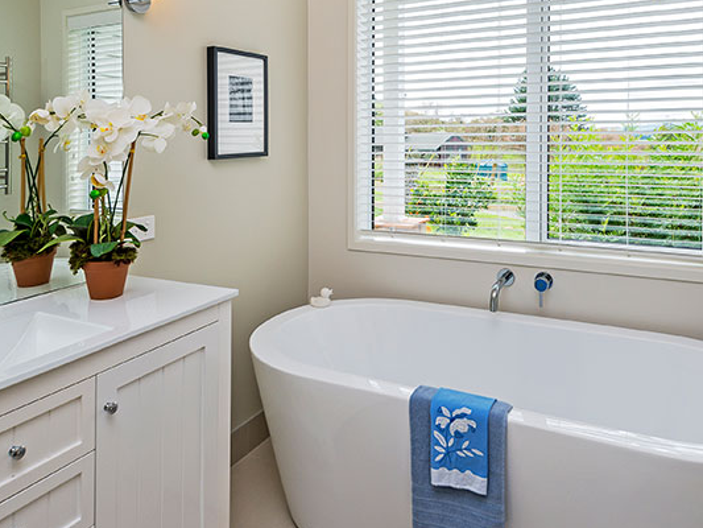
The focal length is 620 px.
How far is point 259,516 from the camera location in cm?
245

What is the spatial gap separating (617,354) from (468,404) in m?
0.95

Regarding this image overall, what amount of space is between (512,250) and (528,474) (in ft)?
4.13

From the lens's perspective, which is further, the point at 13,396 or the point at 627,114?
the point at 627,114

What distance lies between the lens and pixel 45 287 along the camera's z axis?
1943 millimetres

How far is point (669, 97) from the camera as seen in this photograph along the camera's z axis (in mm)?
2398

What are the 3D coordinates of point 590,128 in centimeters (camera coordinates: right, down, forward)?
(101, -57, 258)

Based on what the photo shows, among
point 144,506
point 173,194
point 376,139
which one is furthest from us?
point 376,139

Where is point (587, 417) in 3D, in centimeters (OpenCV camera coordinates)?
(93, 60, 246)

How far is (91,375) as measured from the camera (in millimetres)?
1477

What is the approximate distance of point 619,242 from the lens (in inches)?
102

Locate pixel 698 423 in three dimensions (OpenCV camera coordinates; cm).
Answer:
(123, 56, 219)

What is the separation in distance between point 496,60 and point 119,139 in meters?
1.76

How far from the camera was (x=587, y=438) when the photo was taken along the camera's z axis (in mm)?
1626

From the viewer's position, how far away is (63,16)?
1.91m

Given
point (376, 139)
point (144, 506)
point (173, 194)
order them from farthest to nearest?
point (376, 139), point (173, 194), point (144, 506)

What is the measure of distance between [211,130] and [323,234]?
35.6 inches

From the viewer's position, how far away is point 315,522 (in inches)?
87.5

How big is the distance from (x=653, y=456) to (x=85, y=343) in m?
1.39

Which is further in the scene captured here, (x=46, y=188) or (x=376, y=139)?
(x=376, y=139)

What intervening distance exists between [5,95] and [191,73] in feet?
2.53

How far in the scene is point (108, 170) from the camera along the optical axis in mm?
2102

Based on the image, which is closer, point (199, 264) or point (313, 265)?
point (199, 264)
